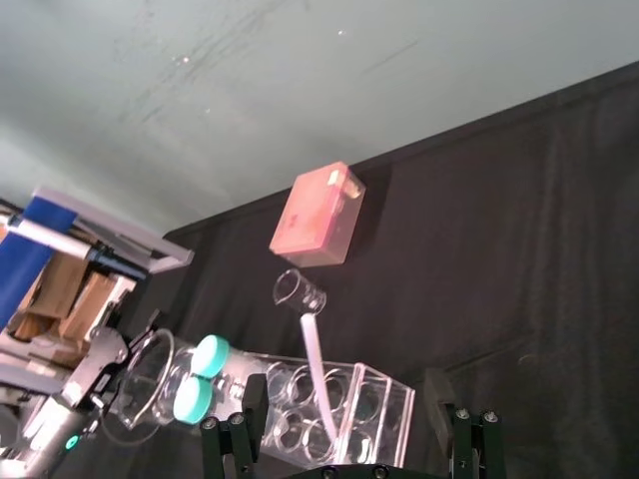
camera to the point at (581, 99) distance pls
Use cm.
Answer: 35.8 centimeters
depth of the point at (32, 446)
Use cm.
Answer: 45.4 centimeters
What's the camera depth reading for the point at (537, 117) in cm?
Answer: 38.2 centimeters
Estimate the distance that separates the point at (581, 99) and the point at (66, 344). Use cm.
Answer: 248.9 centimeters
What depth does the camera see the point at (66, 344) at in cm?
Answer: 211.4 centimeters
